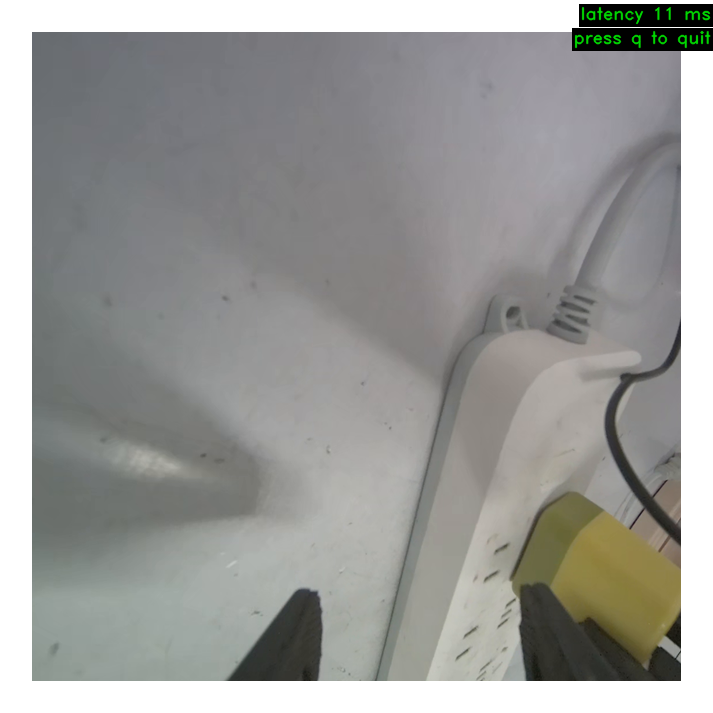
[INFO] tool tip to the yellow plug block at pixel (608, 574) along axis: 0.03 m
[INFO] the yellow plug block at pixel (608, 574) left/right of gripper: right
